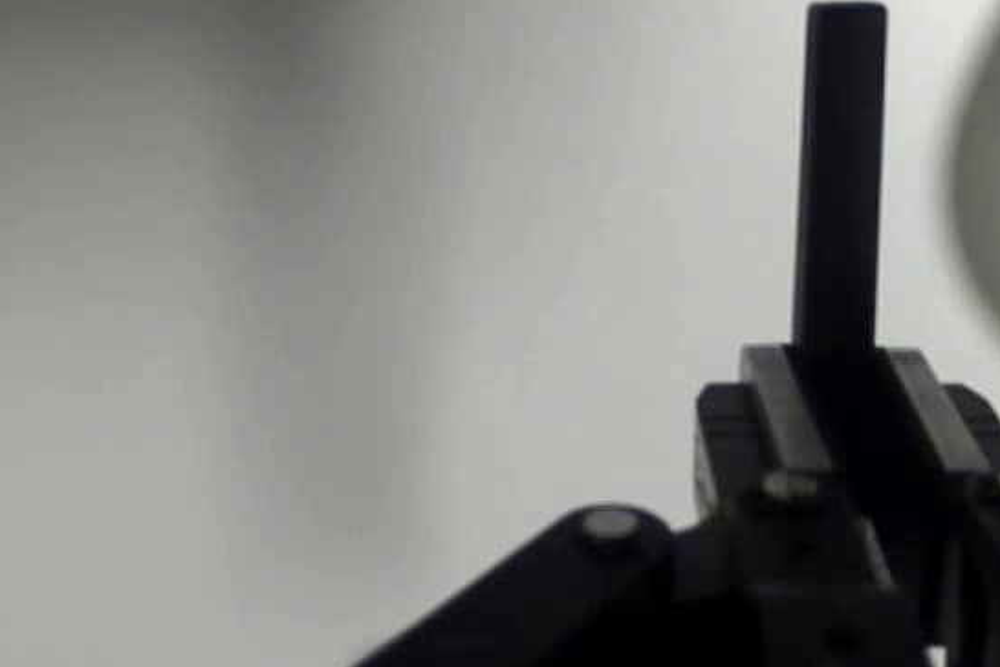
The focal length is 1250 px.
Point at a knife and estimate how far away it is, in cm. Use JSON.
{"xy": [839, 173], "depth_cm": 16.3}
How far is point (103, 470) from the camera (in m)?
0.351
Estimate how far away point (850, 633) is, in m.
0.098
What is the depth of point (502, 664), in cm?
10.1
